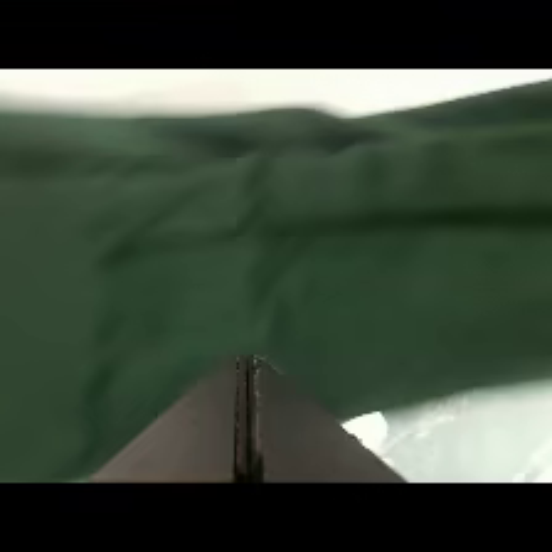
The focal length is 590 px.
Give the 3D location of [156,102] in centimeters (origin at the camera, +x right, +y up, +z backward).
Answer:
(-5.3, 9.7, -31.2)

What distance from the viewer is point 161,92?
314 mm

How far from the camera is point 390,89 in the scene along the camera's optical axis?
1.366ft

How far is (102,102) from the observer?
0.964ft

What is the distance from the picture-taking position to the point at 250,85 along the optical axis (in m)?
0.348

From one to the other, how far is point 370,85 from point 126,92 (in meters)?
0.181

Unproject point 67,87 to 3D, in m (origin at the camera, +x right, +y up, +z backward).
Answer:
(-0.091, 0.095, -0.284)

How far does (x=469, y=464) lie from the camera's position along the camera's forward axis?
460 mm

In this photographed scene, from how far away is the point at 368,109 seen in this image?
0.402 metres

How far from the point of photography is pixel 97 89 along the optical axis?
293 mm

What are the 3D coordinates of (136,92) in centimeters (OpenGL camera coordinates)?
(-6.2, 10.0, -30.5)

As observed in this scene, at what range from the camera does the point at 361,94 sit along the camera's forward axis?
1.313ft

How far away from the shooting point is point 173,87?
1.044ft
